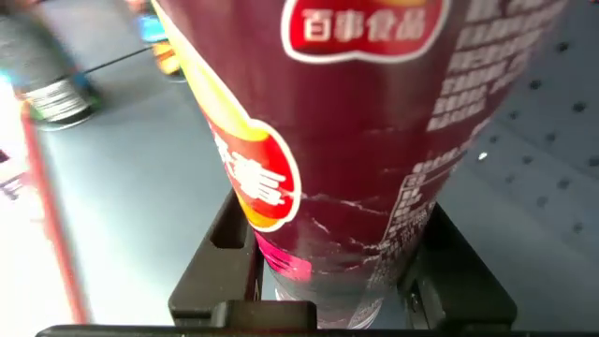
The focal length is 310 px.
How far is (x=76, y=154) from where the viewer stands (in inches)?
10.76

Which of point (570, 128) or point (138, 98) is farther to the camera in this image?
point (138, 98)

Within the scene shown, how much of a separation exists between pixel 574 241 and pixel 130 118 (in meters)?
0.382

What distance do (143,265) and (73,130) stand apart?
6.42 inches

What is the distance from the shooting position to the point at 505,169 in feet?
0.799

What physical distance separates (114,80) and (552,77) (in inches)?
15.33

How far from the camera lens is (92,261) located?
0.217 m

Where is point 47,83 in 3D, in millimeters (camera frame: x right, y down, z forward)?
(-216, -72, 265)

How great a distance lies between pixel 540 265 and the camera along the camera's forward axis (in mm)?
217

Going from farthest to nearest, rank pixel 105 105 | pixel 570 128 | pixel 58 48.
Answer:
pixel 105 105 > pixel 58 48 > pixel 570 128

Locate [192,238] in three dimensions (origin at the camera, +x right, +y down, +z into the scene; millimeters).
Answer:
(-80, 52, 230)

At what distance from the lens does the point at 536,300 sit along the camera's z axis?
203mm

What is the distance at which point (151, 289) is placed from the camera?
20.7cm

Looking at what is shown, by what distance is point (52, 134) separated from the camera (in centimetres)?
28.8

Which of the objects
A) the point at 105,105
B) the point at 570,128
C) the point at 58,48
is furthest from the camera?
the point at 105,105

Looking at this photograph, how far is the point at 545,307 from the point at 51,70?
0.411 metres

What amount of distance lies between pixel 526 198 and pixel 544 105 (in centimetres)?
7.2

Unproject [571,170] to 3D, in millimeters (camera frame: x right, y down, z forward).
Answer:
(182, 2, 211)

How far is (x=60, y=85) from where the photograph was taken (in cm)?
27.4

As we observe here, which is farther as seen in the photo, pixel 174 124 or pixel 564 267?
pixel 174 124

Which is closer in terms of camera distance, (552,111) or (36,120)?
(552,111)

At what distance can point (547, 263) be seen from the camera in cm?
21.7

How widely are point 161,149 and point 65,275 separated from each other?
0.390 ft
